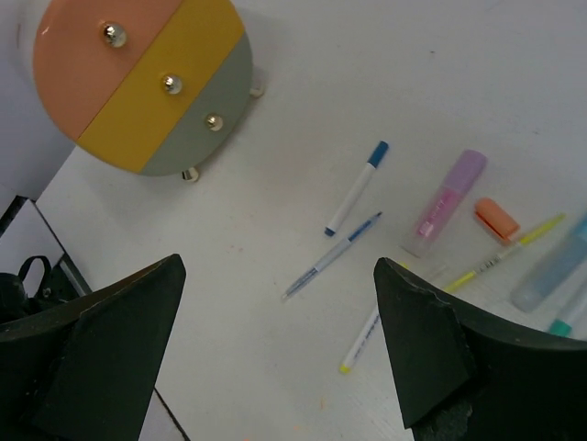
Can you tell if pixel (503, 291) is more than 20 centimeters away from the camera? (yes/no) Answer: yes
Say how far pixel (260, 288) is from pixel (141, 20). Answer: 30.4 centimeters
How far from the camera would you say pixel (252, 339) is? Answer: 41.3 centimeters
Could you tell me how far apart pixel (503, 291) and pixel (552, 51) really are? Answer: 25.3 centimeters
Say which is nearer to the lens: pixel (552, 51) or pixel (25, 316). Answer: pixel (552, 51)
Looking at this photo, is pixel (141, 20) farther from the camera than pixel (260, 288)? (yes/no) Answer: no
